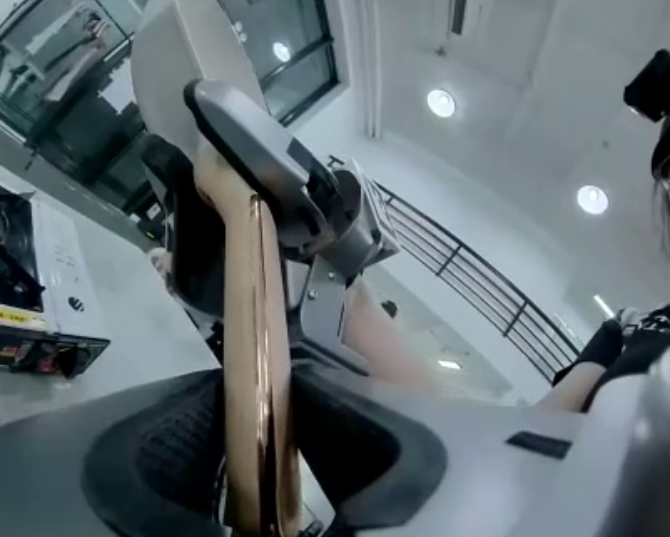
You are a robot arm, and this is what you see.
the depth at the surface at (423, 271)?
4.25 m
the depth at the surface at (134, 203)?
2.57 m
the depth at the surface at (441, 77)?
3.78 m
